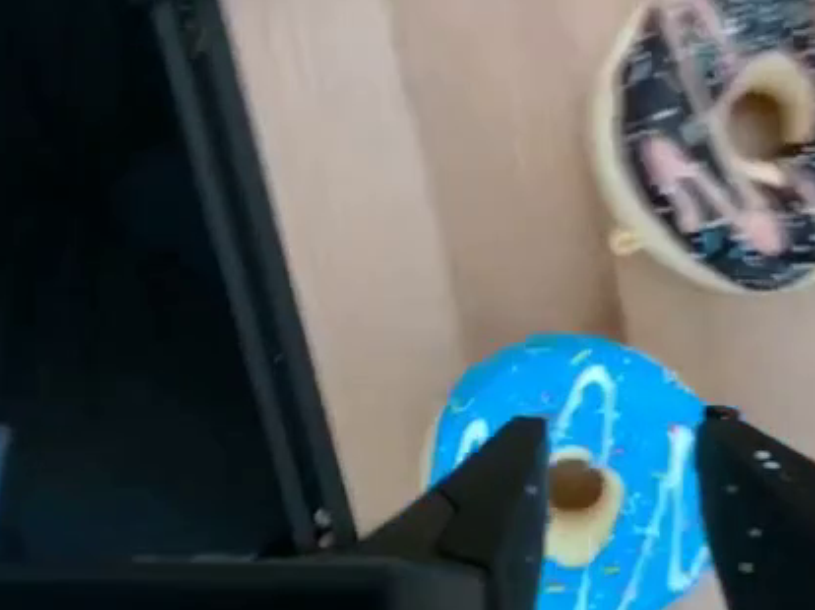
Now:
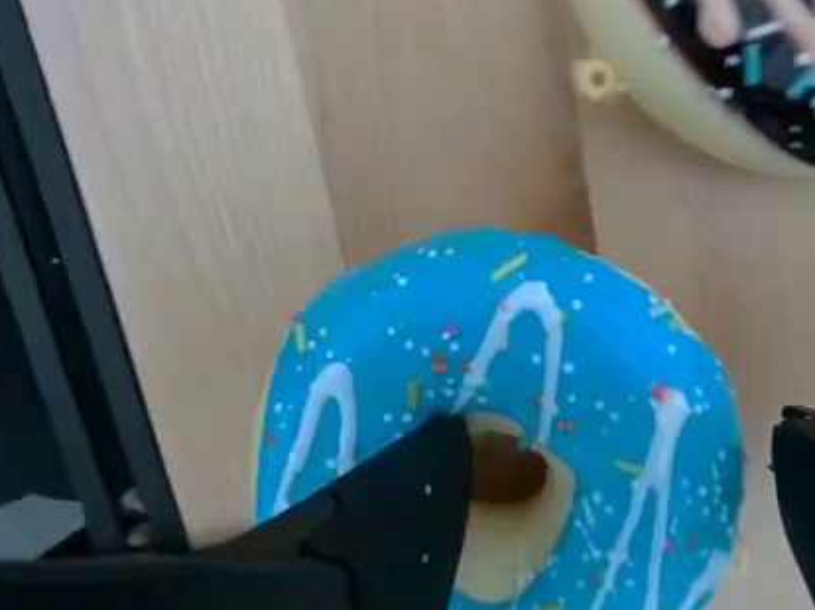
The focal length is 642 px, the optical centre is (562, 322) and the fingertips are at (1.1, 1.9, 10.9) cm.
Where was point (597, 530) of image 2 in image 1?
[638, 516]
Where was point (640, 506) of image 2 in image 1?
[664, 499]
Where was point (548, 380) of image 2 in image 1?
[606, 424]
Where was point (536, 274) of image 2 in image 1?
[597, 360]
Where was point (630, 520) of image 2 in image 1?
[659, 508]
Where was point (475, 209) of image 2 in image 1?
[549, 316]
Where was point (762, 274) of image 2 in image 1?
[737, 353]
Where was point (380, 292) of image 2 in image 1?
[501, 375]
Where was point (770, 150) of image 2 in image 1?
[725, 283]
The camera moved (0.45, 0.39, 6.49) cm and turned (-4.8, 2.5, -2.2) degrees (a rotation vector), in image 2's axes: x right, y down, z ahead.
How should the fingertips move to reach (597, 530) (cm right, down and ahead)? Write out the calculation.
Match in image 1: (638, 516)
Lens distortion: small
Without the rotation = (638, 516) rotated by (4.8, -2.5, 2.2) degrees = (602, 460)
Parallax in y = 460 - 530 = -70 px
Pixels from centre = 460 - 322 = 138 px
Depth = (focal length * move down - pixels from centre * move ahead) / parallax = (642 * 0.39 - 138 * 6.49) / (-70) = (250.38 - 895.62) / (-70) = -645.24 / (-70) = 9.2 cm
Right of the camera = (x - centre x) * depth / focal length = (597 - 562) * 9.2 / 642 = 0.5 cm
Down from the camera = (y - centre y) * depth / focal length = (530 - 322) * 9.2 / 642 = 3.0 cm
From the fingertips = (right, down, depth) - fingertips = (0.5, 3.0, 9.2) - (1.1, 1.9, 10.9) = (-0.6, 1.1, -1.7) cm
Would closing now pinch that exact spot? yes
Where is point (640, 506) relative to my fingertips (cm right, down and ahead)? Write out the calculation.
Match in image 1: (664, 499)
Lens distortion: small
Without the rotation = (664, 499) rotated by (4.8, -2.5, 2.2) degrees = (628, 445)
Parallax in y = 445 - 506 = -61 px
Pixels from centre = 445 - 322 = 123 px
Depth = (focal length * move down - pixels from centre * move ahead) / parallax = (642 * 0.39 - 123 * 6.49) / (-61) = (250.38 - 798.27) / (-61) = -547.89 / (-61) = 9.0 cm
Right of the camera = (x - centre x) * depth / focal length = (640 - 562) * 9.0 / 642 = 1.1 cm
Down from the camera = (y - centre y) * depth / focal length = (506 - 322) * 9.0 / 642 = 2.6 cm
From the fingertips = (right, down, depth) - fingertips = (1.1, 2.6, 9.0) - (1.1, 1.9, 10.9) = (0.0, 0.7, -1.9) cm
Would closing now pinch that exact spot? yes
